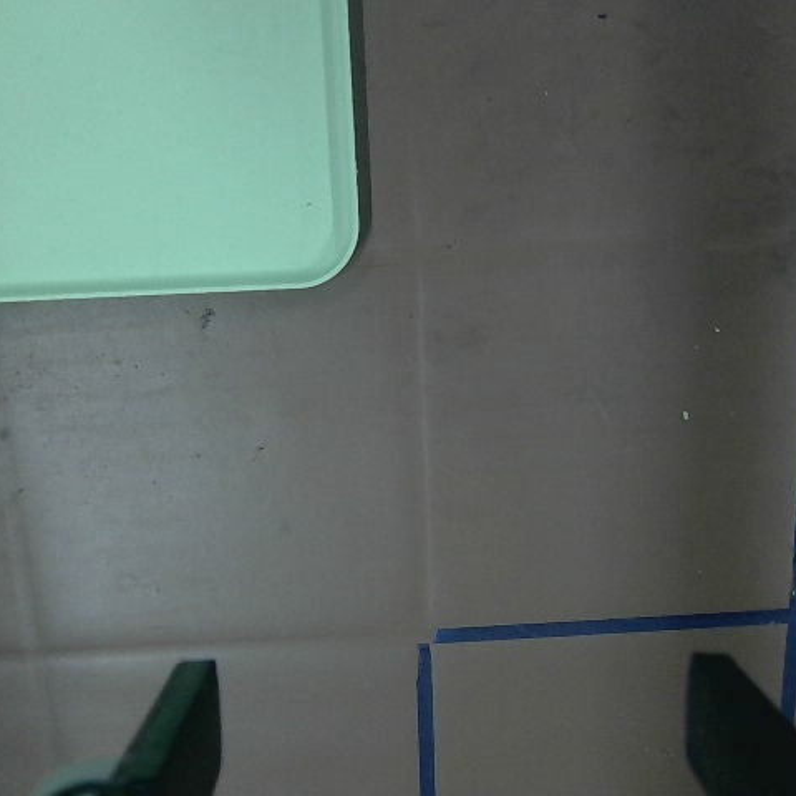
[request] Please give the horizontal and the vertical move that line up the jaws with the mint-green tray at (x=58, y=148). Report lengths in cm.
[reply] 19.1 left and 16.5 up
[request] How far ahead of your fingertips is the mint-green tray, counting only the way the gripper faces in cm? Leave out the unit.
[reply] 26.5
